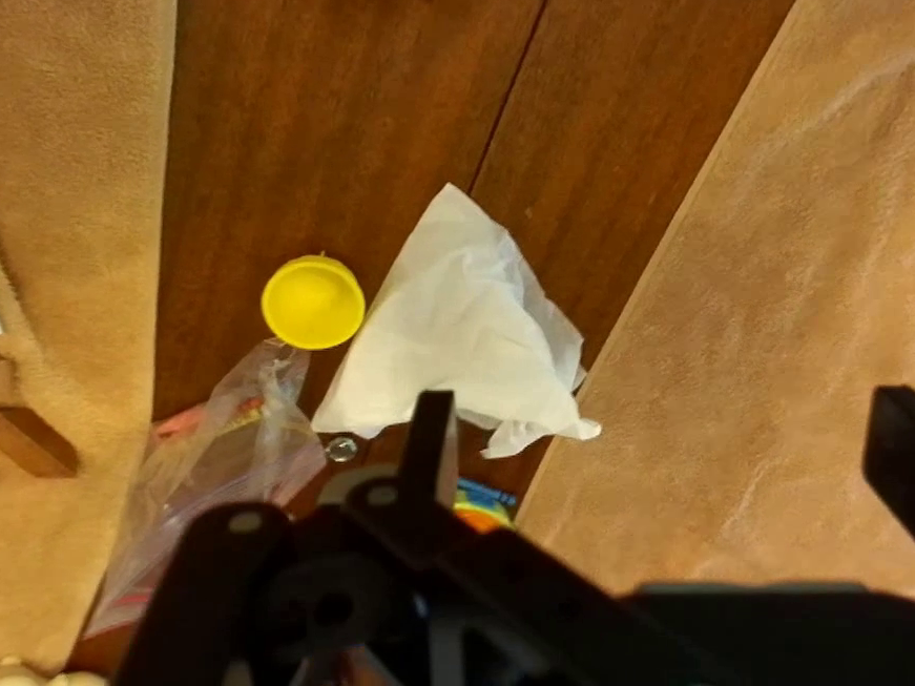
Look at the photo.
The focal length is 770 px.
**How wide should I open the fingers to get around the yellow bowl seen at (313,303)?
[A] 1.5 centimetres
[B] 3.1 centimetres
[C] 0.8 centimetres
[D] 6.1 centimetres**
[D] 6.1 centimetres

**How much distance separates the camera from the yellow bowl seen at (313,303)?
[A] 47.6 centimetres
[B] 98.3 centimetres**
[A] 47.6 centimetres

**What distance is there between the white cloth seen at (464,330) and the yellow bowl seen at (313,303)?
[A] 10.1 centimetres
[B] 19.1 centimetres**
[A] 10.1 centimetres

